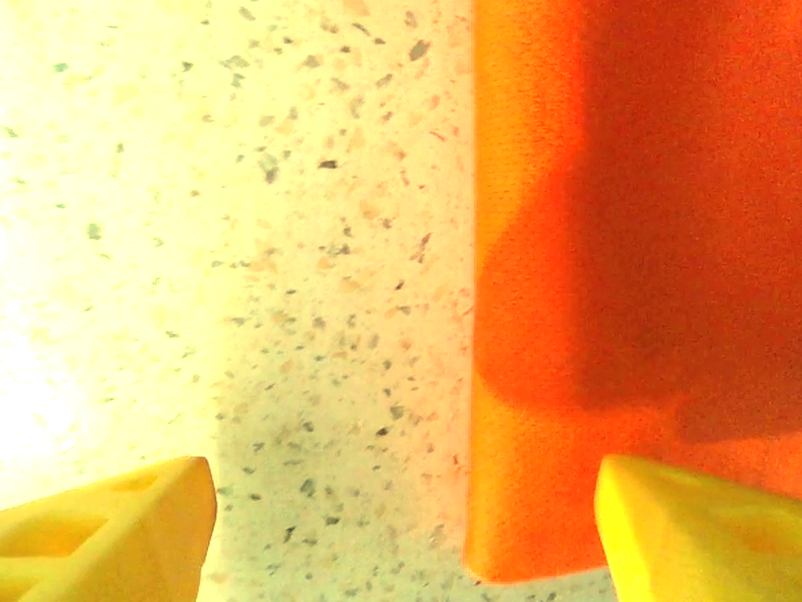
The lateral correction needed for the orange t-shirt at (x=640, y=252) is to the right.
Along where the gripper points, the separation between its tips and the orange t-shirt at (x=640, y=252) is 3 centimetres.
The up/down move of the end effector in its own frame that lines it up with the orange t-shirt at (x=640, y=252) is 3 centimetres up.
